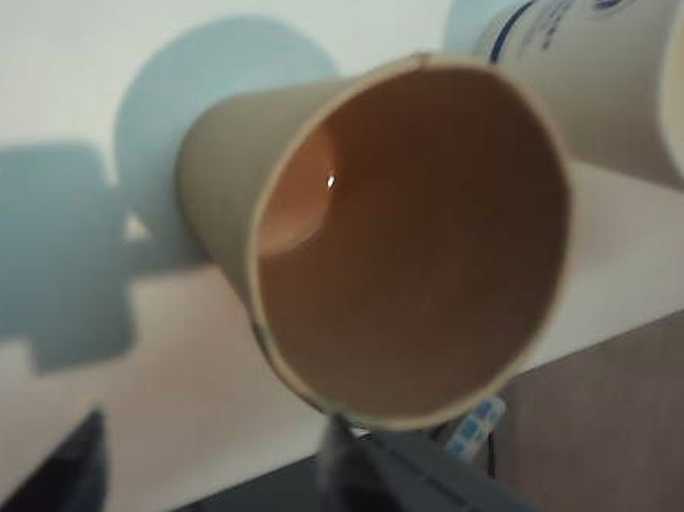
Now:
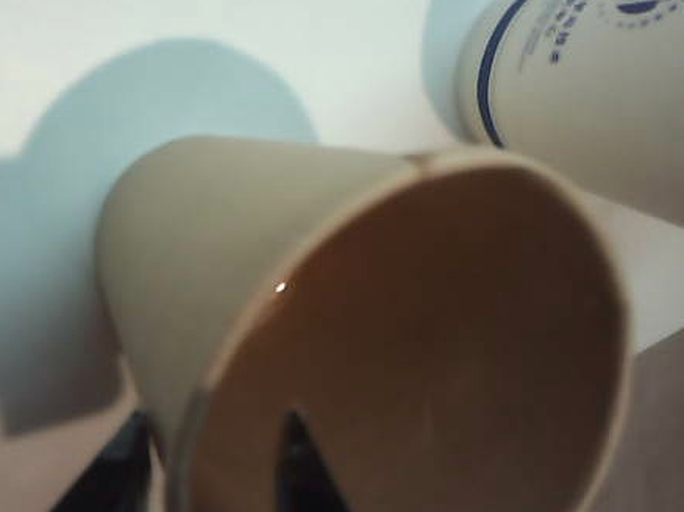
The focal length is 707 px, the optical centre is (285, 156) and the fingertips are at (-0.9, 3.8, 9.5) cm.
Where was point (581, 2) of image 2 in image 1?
[567, 4]
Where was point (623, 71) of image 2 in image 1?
[595, 49]
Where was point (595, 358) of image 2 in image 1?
[552, 233]
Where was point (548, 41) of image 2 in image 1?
[542, 34]
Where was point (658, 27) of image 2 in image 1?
[621, 16]
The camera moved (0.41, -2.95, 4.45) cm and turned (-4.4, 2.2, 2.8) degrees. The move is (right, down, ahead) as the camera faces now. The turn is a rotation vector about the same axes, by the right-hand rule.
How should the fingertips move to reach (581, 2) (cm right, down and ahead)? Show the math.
In image 1: (567, 4)
Lens distortion: small
Without the rotation = (567, 4) rotated by (4.4, -2.2, -2.8) degrees = (532, -64)
Disparity in y = -64 − 2 = -66 px
Pixels from centre = -64 − 156 = -220 px
Depth = (focal length × move down − pixels from centre × move ahead) ÷ disparity = (707 × (-2.95) − (-220) × 4.45) ÷ (-66) = (-2085.65 − (-979)) ÷ (-66) = -1106.65 ÷ (-66) = 16.8 cm
Right of the camera = (x − centre x) × depth ÷ focal length = (581 − 285) × 16.8 ÷ 707 = 7.0 cm
Down from the camera = (y − centre y) × depth ÷ focal length = (2 − 156) × 16.8 ÷ 707 = -3.7 cm
Offset = (right, down, depth) − fingertips = (7.0, -3.7, 16.8) − (-0.9, 3.8, 9.5) = (7.9, -7.5, 7.3) cm
Between the fingers? no
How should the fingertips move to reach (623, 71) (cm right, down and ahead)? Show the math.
In image 1: (595, 49)
Lens distortion: small
Without the rotation = (595, 49) rotated by (4.4, -2.2, -2.8) degrees = (561, -20)
Disparity in y = -20 − 71 = -91 px
Pixels from centre = -20 − 156 = -176 px
Depth = (focal length × move down − pixels from centre × move ahead) ÷ disparity = (707 × (-2.95) − (-176) × 4.45) ÷ (-91) = (-2085.65 − (-783.2)) ÷ (-91) = -1302.45 ÷ (-91) = 14.3 cm
Right of the camera = (x − centre x) × depth ÷ focal length = (623 − 285) × 14.3 ÷ 707 = 6.8 cm
Down from the camera = (y − centre y) × depth ÷ focal length = (71 − 156) × 14.3 ÷ 707 = -1.7 cm
Offset = (right, down, depth) − fingertips = (6.8, -1.7, 14.3) − (-0.9, 3.8, 9.5) = (7.7, -5.5, 4.8) cm
Between the fingers? no
